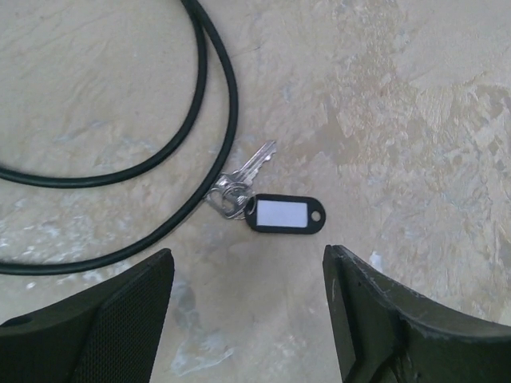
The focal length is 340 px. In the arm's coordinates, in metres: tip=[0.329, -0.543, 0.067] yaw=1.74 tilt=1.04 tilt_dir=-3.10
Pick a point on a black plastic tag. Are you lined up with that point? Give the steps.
Black plastic tag: at (282, 215)
Spot straight below the gripper: (239, 252)
Offset right in the image ≈ 0.023 m
Offset up in the image ≈ 0.020 m
Image right, in the arm's axes = (cos(yaw), sin(yaw)) = (cos(1.74), sin(1.74)) = (-0.168, 0.986)
Image up, in the arm's axes = (-sin(yaw), cos(yaw)) = (-0.986, -0.168)
Move = offset right * image right + offset up * image up = 0.023 * (-0.168, 0.986) + 0.020 * (-0.986, -0.168) = (-0.024, 0.019) m
Goal = tip + move = (0.329, -0.543) + (-0.024, 0.019) = (0.305, -0.524) m
Distance to move = sqrt((-0.024)^2 + 0.019^2) = 0.031 m
Lined up (within 0.02 m)? 0.031 >= 0.02, so no
